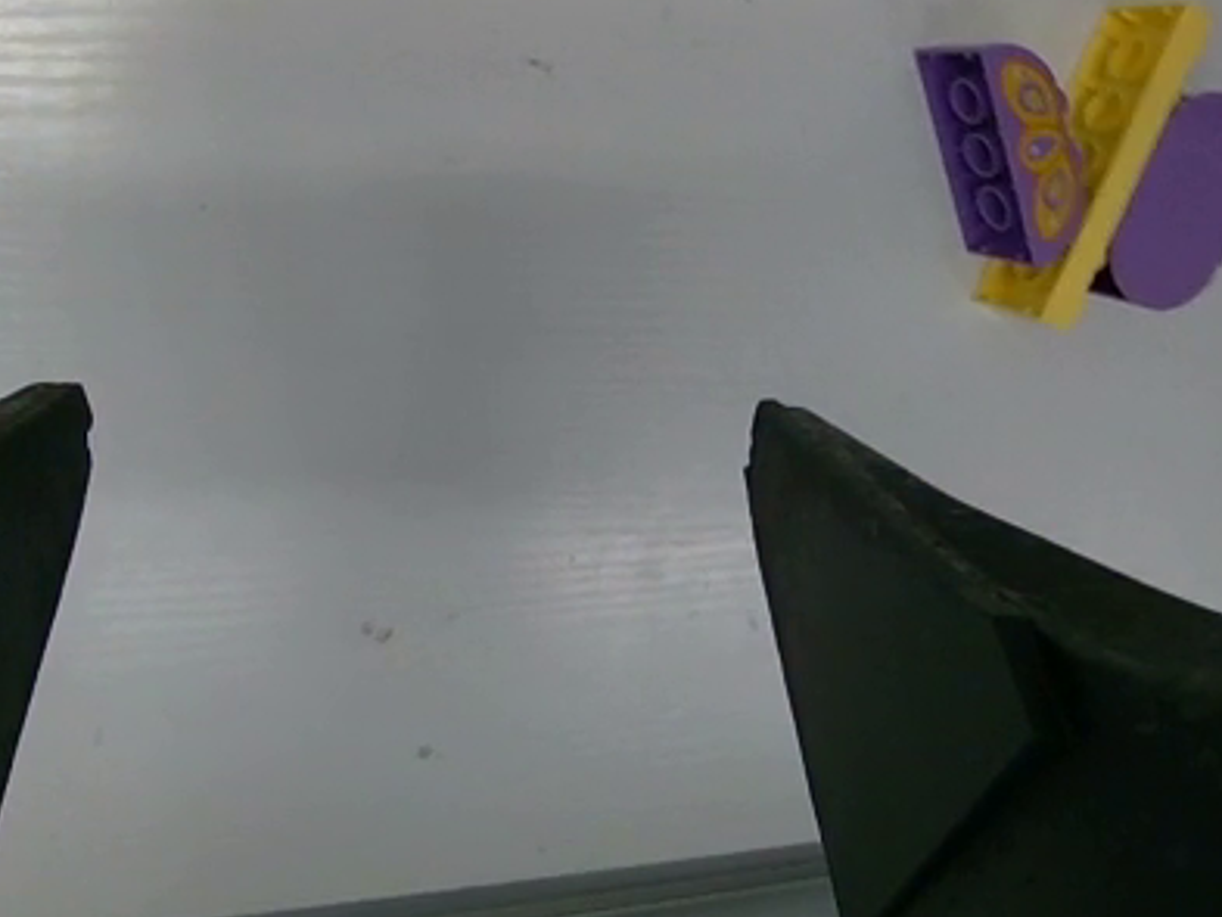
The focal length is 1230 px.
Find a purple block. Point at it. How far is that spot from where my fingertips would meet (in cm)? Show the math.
Where the fingertips would meet: at (410, 421), depth ≈ 14.9 cm
Purple block: at (996, 101), depth ≈ 31.8 cm
Ahead = object depth - fingertip depth = 31.8 - 14.9 = 16.9 cm
Right of the fingertips ≈ 14.6 cm
Down from the fingertips ≈ -6.5 cm
Distance = sqrt(ahead^2 + right^2 + down^2) = sqrt(16.9^2 + 14.6^2 + (-6.5)^2) = 23.3 cm
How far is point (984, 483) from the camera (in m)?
0.374
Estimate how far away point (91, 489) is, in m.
0.311
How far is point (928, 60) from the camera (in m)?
0.341
